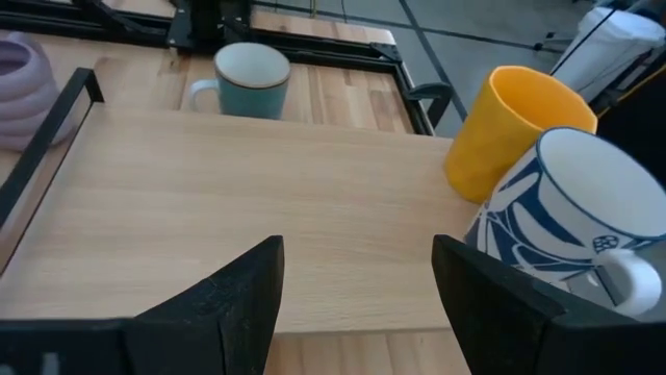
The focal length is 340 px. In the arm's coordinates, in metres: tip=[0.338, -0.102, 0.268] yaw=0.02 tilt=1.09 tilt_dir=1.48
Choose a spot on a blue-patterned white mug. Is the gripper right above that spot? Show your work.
Blue-patterned white mug: at (572, 213)
Spot straight below the gripper: (301, 358)
Gap right in the picture ≈ 0.131 m
Gap up in the picture ≈ 0.053 m
Picture right, in the arm's axes = (cos(yaw), sin(yaw)) = (cos(0.02), sin(0.02)) = (1.000, 0.020)
Picture up, in the arm's axes = (-sin(yaw), cos(yaw)) = (-0.020, 1.000)
Move = gap right * picture right + gap up * picture up = 0.131 * (1.000, 0.020) + 0.053 * (-0.020, 1.000) = (0.130, 0.056) m
New position = tip + move = (0.338, -0.102) + (0.130, 0.056) = (0.468, -0.046) m
Length of the move = sqrt(0.130^2 + 0.056^2) = 0.142 m
Lined up (within 0.02 m)? 0.142 >= 0.02, so no
